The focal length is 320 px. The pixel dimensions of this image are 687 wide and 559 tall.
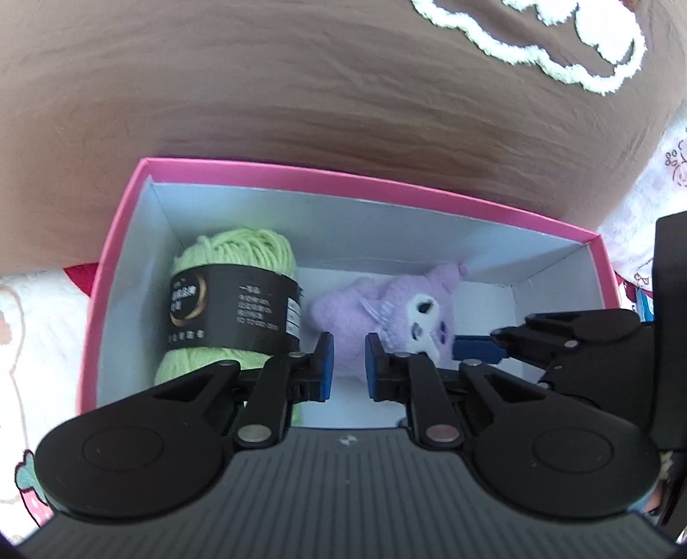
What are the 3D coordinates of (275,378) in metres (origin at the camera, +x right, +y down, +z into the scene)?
(-0.020, 0.032, 0.085)

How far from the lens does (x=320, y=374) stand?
0.334ft

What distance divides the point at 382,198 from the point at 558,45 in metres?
0.13

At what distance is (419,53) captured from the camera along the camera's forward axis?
12.1cm

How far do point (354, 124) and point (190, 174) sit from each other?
80 mm

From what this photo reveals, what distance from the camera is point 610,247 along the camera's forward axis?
0.29m

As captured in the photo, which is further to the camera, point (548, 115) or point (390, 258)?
point (390, 258)

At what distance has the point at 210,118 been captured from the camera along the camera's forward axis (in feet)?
0.42

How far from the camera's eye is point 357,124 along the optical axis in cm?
14.1

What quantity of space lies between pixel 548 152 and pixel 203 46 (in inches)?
7.53

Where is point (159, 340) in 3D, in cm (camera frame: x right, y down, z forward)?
(-10.5, 4.2, 15.5)

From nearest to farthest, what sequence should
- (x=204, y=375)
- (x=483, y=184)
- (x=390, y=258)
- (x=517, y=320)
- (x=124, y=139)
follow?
(x=204, y=375), (x=124, y=139), (x=483, y=184), (x=390, y=258), (x=517, y=320)

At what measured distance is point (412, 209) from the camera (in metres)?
0.16

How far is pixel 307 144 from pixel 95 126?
11.4 centimetres

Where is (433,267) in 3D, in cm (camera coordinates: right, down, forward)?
(6.3, 0.1, 22.9)

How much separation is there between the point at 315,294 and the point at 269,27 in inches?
6.69

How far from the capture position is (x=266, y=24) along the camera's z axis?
0.349 ft

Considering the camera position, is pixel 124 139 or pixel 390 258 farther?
pixel 390 258

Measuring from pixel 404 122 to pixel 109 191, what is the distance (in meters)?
0.16

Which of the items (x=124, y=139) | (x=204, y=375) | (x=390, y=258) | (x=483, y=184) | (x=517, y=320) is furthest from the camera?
(x=517, y=320)

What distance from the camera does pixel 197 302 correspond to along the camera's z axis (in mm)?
141

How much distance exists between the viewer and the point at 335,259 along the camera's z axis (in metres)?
0.22
